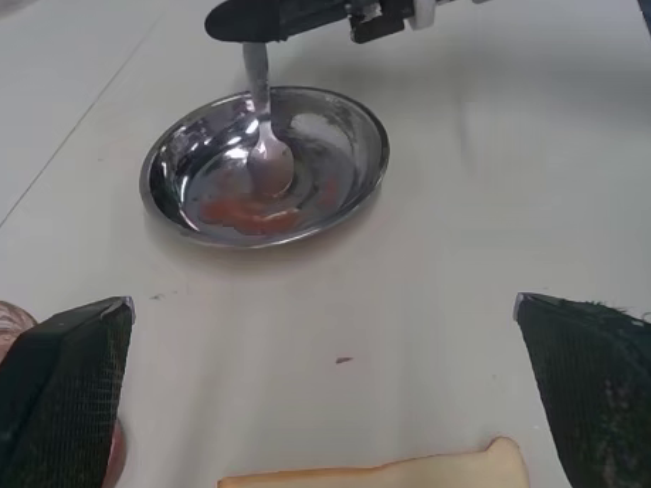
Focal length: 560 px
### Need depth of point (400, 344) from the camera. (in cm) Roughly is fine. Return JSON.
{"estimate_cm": 25}

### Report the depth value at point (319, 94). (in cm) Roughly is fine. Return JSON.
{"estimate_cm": 35}

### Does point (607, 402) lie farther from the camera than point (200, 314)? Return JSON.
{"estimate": false}

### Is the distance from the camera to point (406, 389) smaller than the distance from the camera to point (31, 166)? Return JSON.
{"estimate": true}

